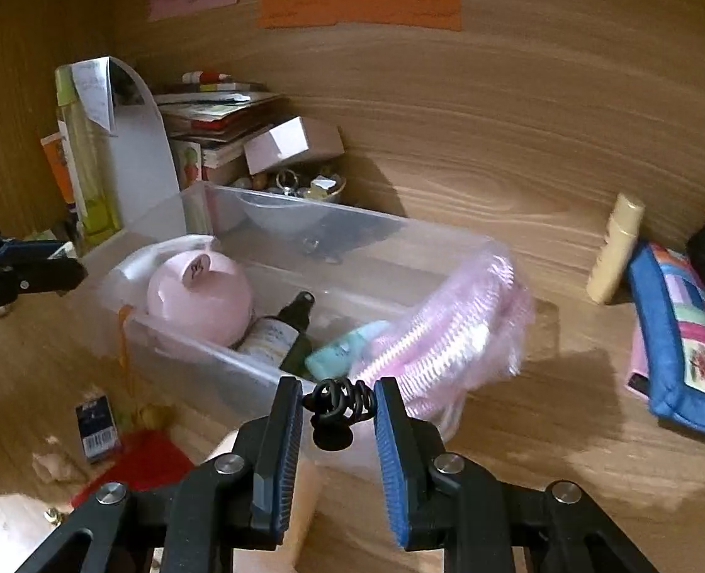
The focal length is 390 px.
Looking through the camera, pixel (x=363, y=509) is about 179 millimeters away.
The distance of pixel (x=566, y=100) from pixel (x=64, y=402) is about 469 millimeters.
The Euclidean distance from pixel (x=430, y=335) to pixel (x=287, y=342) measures 92 millimeters.
